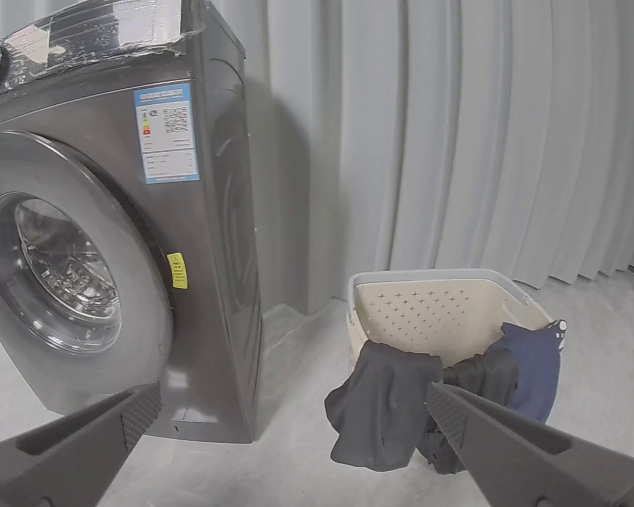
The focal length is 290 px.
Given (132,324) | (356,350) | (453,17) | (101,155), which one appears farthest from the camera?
(453,17)

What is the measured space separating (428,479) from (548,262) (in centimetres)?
103.0

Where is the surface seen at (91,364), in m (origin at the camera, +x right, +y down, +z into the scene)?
(-0.381, 0.198, 0.390)

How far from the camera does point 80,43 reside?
0.207 metres

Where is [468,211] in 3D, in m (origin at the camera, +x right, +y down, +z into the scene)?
(0.525, -0.142, 0.939)

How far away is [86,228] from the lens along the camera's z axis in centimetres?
29.0

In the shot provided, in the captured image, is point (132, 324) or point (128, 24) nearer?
point (128, 24)

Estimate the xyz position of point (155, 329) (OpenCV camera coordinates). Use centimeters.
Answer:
(-21.2, 10.3, 34.1)

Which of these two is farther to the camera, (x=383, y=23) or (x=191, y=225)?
(x=383, y=23)

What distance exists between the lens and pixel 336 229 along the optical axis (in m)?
0.954

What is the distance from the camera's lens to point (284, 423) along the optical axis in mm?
639

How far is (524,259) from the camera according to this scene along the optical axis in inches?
44.04

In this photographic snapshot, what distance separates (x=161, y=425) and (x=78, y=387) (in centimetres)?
20.2

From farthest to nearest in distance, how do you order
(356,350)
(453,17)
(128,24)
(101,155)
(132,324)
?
(453,17) → (356,350) → (132,324) → (101,155) → (128,24)

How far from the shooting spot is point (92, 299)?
17.29 inches

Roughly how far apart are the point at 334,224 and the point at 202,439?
27.92 inches

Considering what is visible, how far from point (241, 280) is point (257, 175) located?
1.305 feet

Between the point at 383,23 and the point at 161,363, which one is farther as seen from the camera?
the point at 383,23

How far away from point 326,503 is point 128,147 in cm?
69.7

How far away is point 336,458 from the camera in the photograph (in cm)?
40.0

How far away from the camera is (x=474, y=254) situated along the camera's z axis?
3.218 feet

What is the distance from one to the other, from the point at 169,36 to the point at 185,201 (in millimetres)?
184

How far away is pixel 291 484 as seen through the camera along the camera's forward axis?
50.5 centimetres
